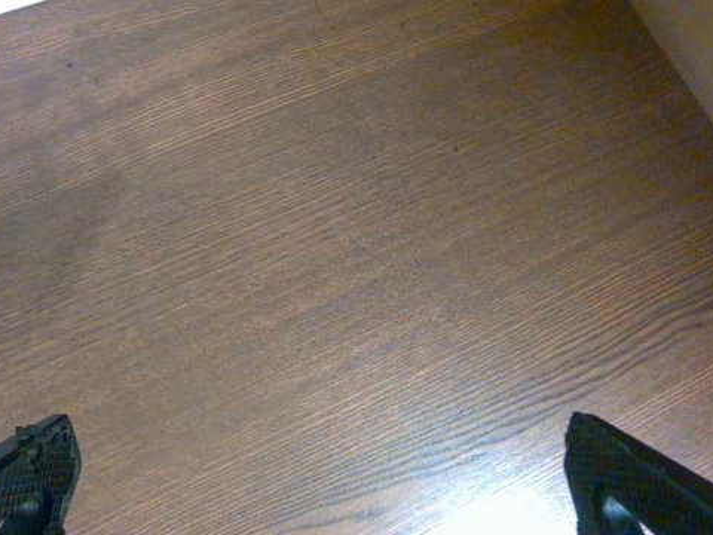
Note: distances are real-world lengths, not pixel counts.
distance pixel [541, 271] to pixel [282, 381]	195 mm
pixel [392, 52] range from camera	373 mm
depth of pixel [435, 242]	342 mm
true distance pixel [369, 418] to pixel [101, 149]	254 mm
range to pixel [369, 418]	307 mm
pixel [397, 100] vs pixel [282, 381] depth delta	61 mm
depth reading for pixel [101, 149]	315 mm
